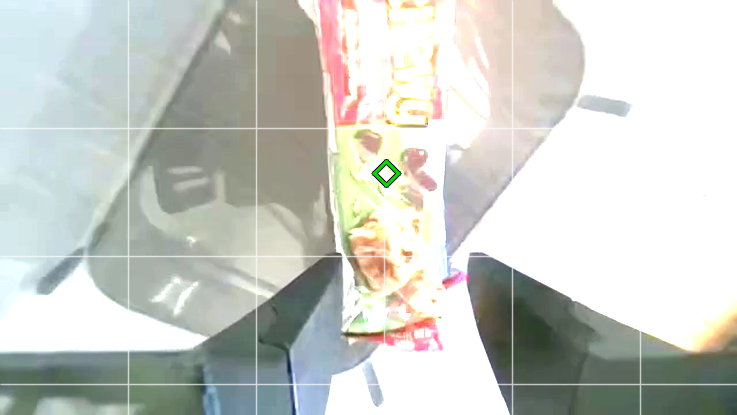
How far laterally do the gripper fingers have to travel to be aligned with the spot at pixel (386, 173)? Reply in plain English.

Something like 0.6 centimetres left.

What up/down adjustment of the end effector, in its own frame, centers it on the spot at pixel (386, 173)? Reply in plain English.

Target offset 3.2 centimetres up.

